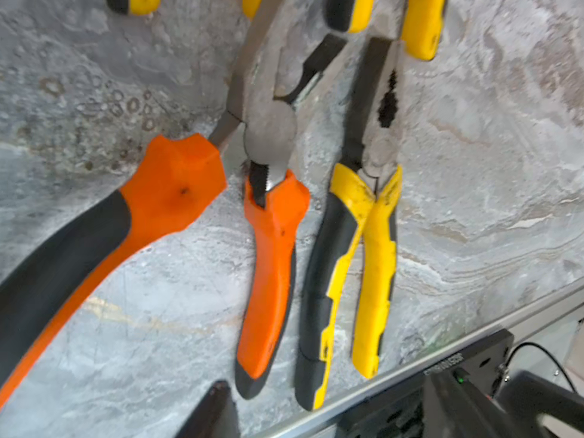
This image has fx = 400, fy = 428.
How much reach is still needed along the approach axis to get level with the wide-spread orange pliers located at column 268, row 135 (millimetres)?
57mm
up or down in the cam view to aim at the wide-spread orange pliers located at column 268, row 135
up
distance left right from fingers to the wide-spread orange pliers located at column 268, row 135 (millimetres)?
21mm to the left
